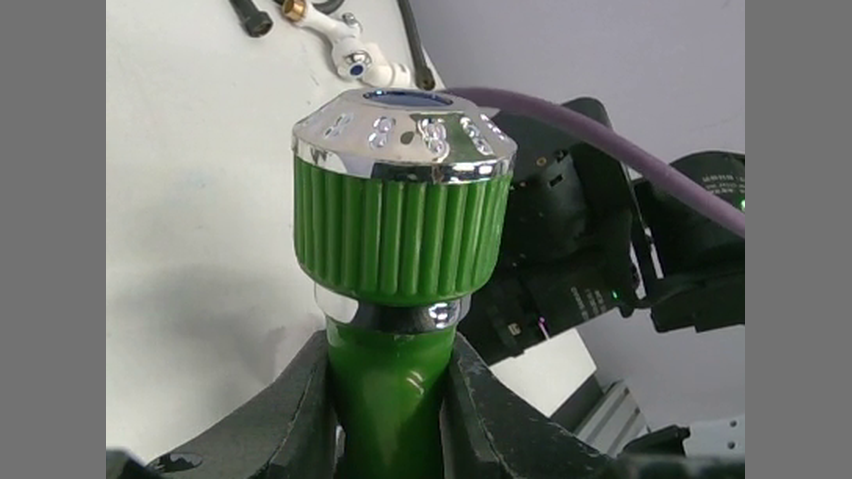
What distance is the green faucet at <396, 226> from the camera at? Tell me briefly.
Estimated at 9.7 cm.
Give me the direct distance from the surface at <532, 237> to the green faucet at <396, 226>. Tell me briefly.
About 19.3 cm apart.
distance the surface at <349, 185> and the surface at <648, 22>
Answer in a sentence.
It's about 77.9 cm.
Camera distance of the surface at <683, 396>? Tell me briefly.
Looks like 81.1 cm.
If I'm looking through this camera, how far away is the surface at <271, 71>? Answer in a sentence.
Its depth is about 57.1 cm.
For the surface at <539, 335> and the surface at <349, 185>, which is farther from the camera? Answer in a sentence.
The more distant is the surface at <539, 335>.
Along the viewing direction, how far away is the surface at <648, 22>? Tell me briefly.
Depth: 77.5 cm.
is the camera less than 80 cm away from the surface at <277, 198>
Yes.
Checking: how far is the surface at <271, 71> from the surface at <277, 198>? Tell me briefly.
Looks like 14.8 cm.
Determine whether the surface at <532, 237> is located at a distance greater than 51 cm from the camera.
No.
